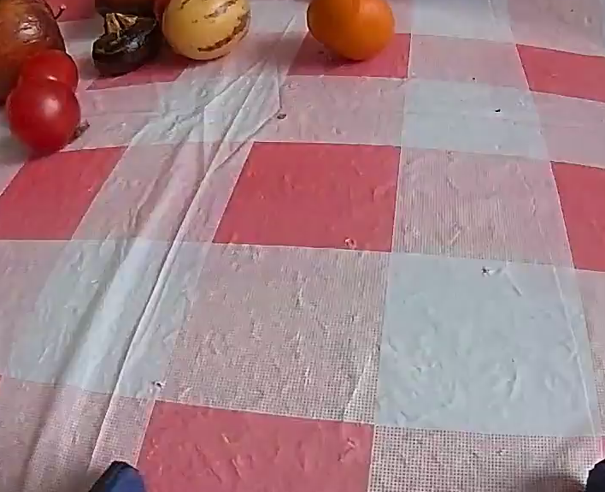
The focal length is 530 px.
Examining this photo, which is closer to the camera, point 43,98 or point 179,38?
point 43,98

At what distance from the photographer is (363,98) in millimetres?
222

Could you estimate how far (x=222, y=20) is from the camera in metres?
0.24

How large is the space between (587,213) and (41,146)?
9.00 inches

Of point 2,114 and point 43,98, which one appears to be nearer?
point 43,98

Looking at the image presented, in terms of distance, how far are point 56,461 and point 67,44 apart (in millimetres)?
309

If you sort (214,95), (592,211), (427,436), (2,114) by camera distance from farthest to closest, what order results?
(2,114)
(214,95)
(592,211)
(427,436)

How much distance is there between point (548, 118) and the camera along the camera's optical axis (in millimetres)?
204

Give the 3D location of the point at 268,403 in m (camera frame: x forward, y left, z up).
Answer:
(0.127, 0.009, -0.039)

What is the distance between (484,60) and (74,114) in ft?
0.65

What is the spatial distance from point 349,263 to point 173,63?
17.9 centimetres

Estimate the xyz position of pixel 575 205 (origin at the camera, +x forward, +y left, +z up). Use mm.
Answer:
(165, -94, 16)

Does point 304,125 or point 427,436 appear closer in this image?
point 427,436

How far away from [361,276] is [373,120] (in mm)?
84

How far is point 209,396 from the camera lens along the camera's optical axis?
130mm

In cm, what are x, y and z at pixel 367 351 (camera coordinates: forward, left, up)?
(13.4, -1.7, -2.7)

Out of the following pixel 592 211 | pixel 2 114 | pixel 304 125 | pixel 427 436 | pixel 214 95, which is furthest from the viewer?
pixel 2 114

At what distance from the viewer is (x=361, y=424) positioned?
120 millimetres

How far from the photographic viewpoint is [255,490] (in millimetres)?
111

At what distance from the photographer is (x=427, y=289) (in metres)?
0.15

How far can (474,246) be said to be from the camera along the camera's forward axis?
0.513ft

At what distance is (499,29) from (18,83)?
0.26 meters

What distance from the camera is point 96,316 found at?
153 millimetres
